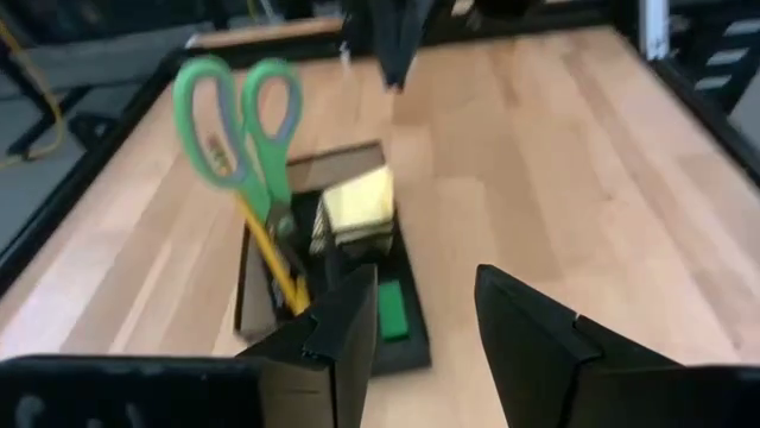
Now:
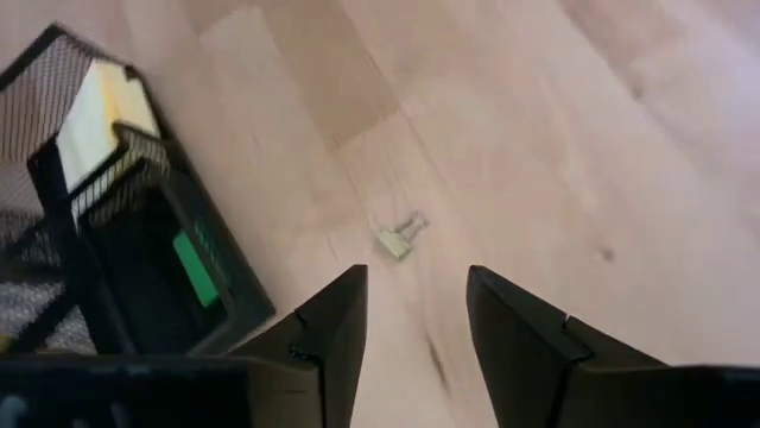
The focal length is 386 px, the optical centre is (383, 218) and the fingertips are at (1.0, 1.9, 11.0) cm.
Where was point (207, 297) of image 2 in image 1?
[391, 331]
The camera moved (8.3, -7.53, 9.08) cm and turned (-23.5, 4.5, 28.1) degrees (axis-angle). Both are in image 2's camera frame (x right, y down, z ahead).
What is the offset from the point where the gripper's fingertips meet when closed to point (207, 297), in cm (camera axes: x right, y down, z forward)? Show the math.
In image 1: (391, 331)
Lens distortion: small
With the camera's turn undone = (391, 331) rotated by (23.5, -4.5, -28.1) degrees = (374, 166)
Shift in x = 374 - 207 = 167 px
Pixels from centre = 374 - 383 = -9 px
Depth = (focal length * move right - pixels from centre * move ahead) / shift = (386 * 8.3 - (-9) * 9.08) / 167 = (3203.8 - (-81.72)) / 167 = 3285.52 / 167 = 19.7 cm
Right of the camera = (x - centre x) * depth / focal length = (207 - 383) * 19.7 / 386 = -9.0 cm
Down from the camera = (y - centre y) * depth / focal length = (297 - 218) * 19.7 / 386 = 4.0 cm
From the fingertips = (right, down, depth) - fingertips = (-9.0, 4.0, 19.7) - (1.0, 1.9, 11.0) = (-10.0, 2.1, 8.7) cm
If I closed now, would that point be between the fingertips? no
